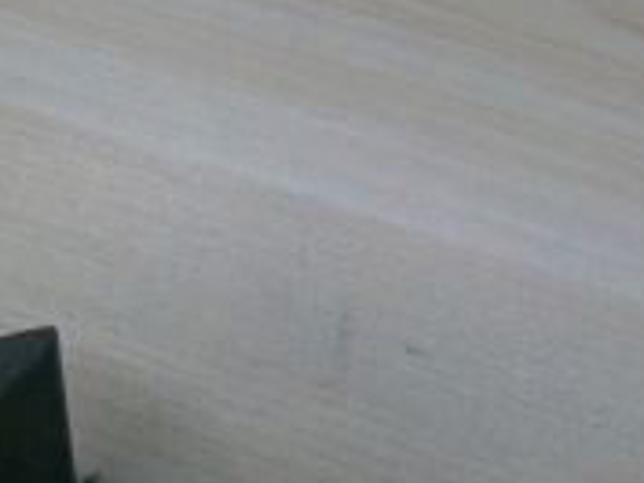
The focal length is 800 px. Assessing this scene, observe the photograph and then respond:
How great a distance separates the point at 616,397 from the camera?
10.2 centimetres

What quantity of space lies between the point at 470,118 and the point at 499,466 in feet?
0.186

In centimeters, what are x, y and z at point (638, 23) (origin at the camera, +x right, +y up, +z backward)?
(5.5, 3.7, -13.8)

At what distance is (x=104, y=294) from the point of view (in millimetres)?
114

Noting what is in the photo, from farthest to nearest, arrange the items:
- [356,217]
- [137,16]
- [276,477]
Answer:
[137,16]
[356,217]
[276,477]

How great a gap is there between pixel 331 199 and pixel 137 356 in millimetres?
37

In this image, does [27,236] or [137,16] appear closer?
[27,236]

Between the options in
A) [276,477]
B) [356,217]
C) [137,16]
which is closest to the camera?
[276,477]

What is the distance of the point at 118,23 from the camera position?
14.3cm

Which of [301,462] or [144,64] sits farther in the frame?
[144,64]

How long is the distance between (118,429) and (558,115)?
0.082 m

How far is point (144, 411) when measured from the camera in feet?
0.341

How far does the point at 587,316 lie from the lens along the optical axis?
10.8cm

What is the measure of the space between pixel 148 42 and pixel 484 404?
84 millimetres

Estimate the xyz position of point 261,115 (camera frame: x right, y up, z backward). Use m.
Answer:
(-0.009, 0.020, -0.130)

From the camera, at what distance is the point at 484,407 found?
102 mm

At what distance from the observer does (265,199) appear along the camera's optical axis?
0.121 meters

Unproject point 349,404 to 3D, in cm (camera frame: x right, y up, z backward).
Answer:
(0.4, -2.1, -10.3)

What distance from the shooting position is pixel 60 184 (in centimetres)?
12.5

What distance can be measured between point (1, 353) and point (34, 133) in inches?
2.42

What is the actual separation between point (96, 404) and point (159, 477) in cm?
1.4

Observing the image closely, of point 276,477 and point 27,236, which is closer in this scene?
point 276,477

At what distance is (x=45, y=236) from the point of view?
11.9cm
